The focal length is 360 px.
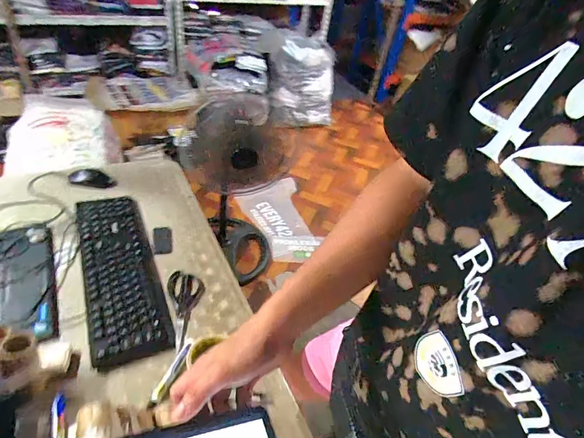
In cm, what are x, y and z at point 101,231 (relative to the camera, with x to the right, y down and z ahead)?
(-44.0, 2.8, 78.8)

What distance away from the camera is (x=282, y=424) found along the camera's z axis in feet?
1.854

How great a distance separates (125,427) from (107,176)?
0.727 meters

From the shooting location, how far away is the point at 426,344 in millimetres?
296

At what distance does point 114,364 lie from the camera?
59.4cm

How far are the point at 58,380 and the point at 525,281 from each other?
0.658m

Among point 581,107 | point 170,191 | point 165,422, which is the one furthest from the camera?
point 170,191

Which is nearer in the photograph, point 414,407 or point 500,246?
point 500,246

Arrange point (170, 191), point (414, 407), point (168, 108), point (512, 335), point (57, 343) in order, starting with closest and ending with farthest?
point (512, 335) → point (414, 407) → point (57, 343) → point (170, 191) → point (168, 108)

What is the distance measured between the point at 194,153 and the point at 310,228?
1.051 m

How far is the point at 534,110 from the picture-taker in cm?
22.1

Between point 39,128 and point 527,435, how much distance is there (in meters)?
1.582

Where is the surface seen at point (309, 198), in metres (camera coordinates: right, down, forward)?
(0.110, -0.142, 2.451)

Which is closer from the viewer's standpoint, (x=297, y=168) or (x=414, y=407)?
(x=414, y=407)

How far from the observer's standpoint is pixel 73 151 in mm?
1158

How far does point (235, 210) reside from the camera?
2192 mm

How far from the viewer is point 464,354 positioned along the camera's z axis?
0.837 feet

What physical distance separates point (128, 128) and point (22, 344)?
2.333 m

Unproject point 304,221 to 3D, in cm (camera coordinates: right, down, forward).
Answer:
(6.8, 1.7, 230.5)

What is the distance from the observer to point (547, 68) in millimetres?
214

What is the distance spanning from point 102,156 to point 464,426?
131.9cm

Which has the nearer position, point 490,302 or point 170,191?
point 490,302

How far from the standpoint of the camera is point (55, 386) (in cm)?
54.9
